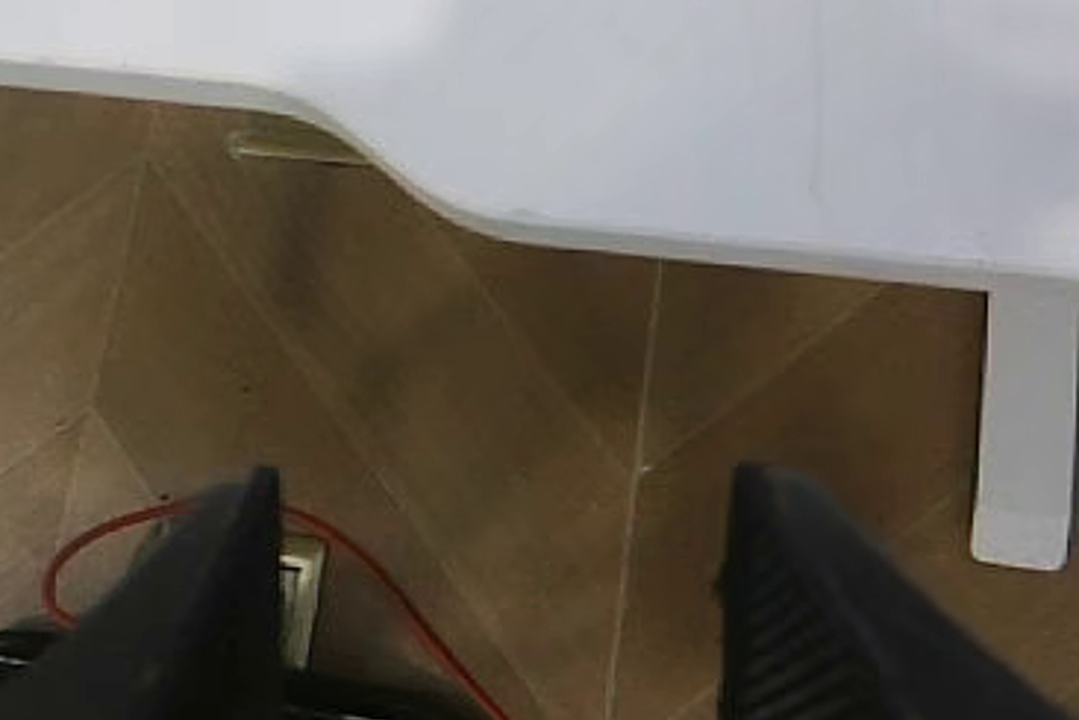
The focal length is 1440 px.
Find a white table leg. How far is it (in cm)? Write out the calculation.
Location: (1036, 324)
Edge pixels: (982, 423), (1073, 430)
Size in pixels = sqrt((1073 - 982)^2 + (430 - 423)^2) = 91 px
Physical size ≈ 6.2 cm
Depth = focal length * physical size / size in pixels = 1440 * 6.2 / 91 = 98.1 cm
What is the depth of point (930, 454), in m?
1.066
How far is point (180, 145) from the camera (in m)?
1.185
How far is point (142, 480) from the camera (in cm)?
112.2
